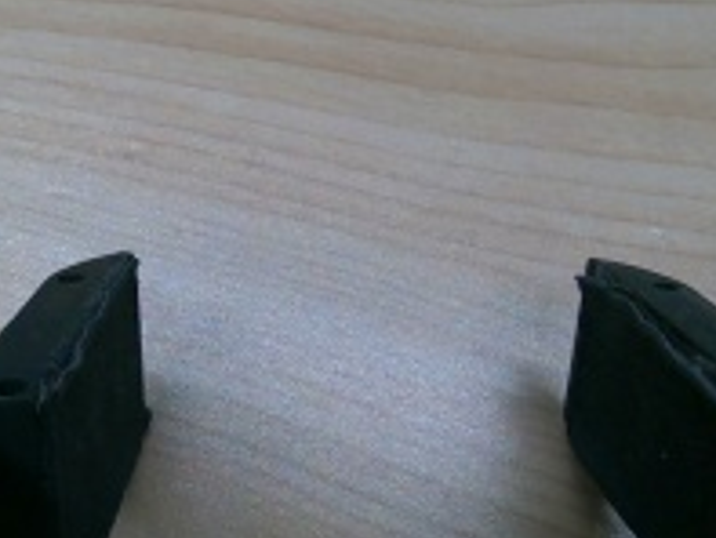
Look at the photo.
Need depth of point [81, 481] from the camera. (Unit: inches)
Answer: around 2.7 in
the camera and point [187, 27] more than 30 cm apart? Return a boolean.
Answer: false
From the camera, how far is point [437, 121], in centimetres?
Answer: around 13.4 cm
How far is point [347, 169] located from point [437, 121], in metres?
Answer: around 0.018 m
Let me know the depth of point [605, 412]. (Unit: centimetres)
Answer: around 8.7 cm
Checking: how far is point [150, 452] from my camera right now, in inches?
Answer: around 4.0 in
